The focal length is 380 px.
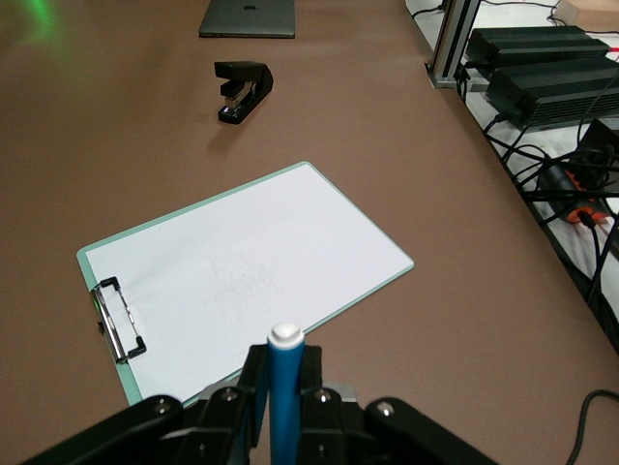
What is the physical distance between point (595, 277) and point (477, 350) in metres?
0.19

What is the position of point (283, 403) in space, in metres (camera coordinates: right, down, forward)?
(-0.011, 0.067, 0.148)

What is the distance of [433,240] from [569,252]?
173 mm

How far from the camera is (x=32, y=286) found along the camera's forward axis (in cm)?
38.0

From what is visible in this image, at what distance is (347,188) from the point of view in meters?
0.50

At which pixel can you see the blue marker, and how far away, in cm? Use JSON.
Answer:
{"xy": [285, 397], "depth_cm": 14.7}

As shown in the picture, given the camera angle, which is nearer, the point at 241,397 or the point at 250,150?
the point at 241,397

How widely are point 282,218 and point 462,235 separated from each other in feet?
0.72

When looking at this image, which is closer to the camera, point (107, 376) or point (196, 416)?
point (196, 416)

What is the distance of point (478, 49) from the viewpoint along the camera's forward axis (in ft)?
2.50

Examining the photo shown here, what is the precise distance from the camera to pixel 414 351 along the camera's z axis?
0.35 m

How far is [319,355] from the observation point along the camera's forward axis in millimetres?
150

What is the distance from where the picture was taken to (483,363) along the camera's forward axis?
349mm

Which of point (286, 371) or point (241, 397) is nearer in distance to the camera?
point (241, 397)

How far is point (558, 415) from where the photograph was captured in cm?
32.1

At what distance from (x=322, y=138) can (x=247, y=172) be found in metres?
0.14

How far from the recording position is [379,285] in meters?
0.40

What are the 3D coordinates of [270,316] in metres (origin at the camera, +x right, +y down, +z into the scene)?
(-0.041, 0.081, 0.368)
